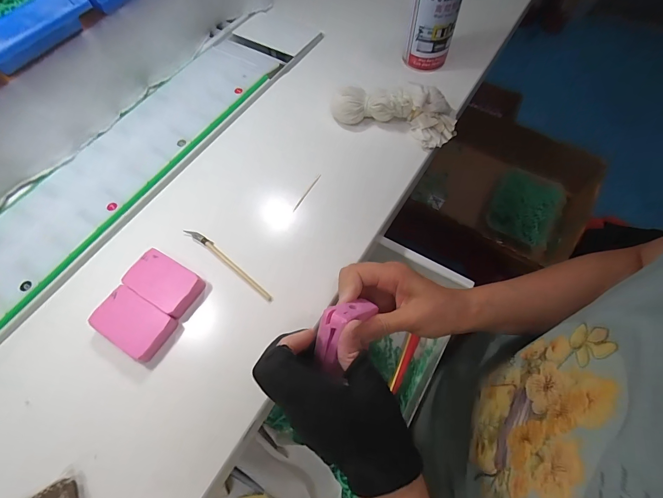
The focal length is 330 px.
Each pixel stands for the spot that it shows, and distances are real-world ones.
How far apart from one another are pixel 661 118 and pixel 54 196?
6.534ft

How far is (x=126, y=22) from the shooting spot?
431 mm

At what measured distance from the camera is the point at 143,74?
0.479 meters

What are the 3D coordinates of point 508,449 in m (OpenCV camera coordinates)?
(0.129, 0.146, 0.243)

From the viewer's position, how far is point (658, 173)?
1.445 m

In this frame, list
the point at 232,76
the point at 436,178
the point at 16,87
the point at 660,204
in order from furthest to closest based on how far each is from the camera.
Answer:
the point at 660,204 > the point at 436,178 > the point at 232,76 > the point at 16,87

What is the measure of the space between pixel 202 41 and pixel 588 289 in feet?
2.069

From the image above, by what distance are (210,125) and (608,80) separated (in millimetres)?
1644

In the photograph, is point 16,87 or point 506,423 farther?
point 16,87

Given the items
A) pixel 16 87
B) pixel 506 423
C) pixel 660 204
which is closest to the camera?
pixel 506 423

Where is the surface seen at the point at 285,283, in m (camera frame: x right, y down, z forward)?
(-0.116, 0.086, 0.839)

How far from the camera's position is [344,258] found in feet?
2.828

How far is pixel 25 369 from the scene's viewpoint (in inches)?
12.38

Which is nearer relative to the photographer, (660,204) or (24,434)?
(24,434)

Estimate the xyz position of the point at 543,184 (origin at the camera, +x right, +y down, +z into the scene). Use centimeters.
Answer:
(42.1, -12.8, 66.4)

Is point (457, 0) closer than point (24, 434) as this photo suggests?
No

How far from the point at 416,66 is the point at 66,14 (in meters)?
0.426

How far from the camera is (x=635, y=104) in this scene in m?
1.372

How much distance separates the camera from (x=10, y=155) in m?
0.386

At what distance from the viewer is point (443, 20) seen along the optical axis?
0.431 meters

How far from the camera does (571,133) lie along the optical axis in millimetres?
1462

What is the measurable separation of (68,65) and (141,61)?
10.1cm

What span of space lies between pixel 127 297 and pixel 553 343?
0.379 metres
